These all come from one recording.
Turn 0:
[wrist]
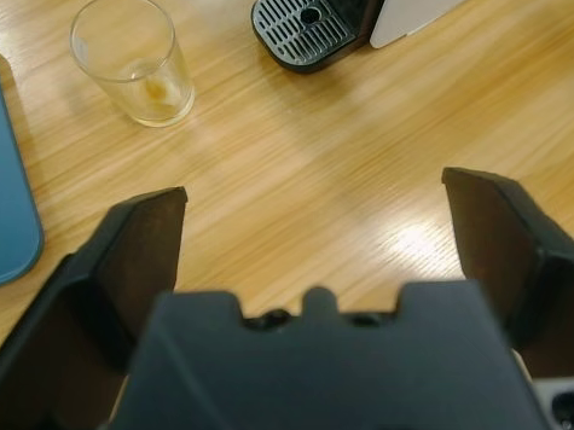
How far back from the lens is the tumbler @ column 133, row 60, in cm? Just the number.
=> 34.3
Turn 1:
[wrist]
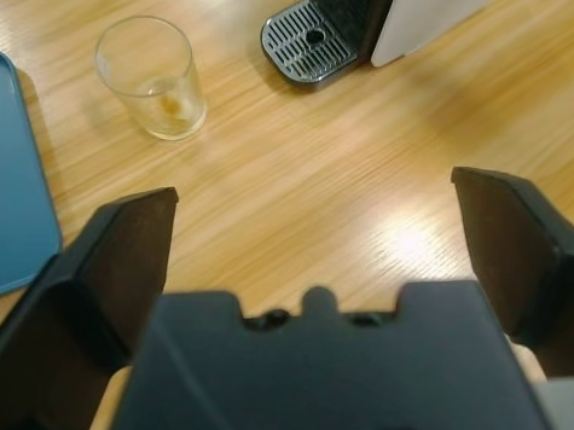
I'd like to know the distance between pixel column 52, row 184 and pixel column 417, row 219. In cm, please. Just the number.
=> 34.3
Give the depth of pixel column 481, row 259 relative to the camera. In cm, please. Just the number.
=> 9.9
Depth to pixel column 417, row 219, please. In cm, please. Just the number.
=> 34.5
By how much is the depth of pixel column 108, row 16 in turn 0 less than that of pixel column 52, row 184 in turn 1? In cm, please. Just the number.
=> 6.4
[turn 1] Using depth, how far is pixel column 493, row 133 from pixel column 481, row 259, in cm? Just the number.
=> 33.0
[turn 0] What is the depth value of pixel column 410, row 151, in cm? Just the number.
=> 33.9
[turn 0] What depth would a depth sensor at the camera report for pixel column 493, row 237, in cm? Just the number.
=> 8.9
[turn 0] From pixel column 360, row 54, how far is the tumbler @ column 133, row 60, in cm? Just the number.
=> 21.7
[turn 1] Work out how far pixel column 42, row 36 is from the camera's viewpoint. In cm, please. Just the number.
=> 37.3
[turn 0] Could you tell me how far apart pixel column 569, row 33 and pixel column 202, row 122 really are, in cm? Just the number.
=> 40.4
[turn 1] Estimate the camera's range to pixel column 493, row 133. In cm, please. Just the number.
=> 36.8
